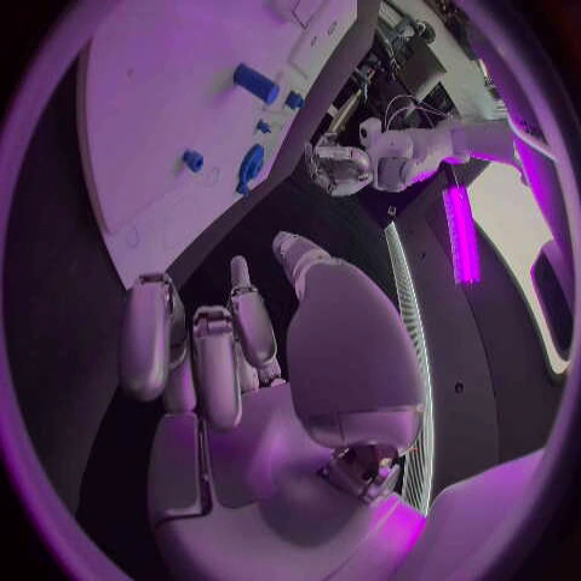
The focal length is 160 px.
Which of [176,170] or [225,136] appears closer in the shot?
[176,170]

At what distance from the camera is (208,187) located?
184mm

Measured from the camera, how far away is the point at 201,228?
0.768ft

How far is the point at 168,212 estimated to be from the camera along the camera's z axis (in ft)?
0.44

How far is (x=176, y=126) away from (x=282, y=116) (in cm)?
24.5

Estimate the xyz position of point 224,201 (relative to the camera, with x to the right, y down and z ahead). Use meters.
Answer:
(-0.110, -0.123, 0.260)

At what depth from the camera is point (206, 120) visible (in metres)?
0.10

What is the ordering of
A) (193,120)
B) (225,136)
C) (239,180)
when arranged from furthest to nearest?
(239,180) → (225,136) → (193,120)

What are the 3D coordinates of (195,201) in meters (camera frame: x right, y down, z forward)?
(-0.114, -0.087, 0.174)

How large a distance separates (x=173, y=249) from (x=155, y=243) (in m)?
0.05

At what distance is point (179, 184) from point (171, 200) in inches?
0.58

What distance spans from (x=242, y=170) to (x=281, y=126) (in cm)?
13.2

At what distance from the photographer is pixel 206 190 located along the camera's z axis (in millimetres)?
184

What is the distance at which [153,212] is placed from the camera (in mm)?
111

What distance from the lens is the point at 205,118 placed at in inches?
4.00

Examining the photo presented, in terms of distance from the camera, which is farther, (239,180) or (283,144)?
(283,144)

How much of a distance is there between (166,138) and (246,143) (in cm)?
15.0

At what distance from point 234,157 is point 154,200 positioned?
0.13 m

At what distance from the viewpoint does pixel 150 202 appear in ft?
0.33

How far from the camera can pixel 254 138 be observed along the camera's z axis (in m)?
0.21

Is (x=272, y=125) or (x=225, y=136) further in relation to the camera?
(x=272, y=125)

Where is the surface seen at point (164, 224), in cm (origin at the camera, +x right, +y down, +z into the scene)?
(-12.8, -5.4, 13.8)

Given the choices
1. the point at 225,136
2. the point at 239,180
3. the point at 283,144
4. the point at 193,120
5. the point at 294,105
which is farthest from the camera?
the point at 283,144
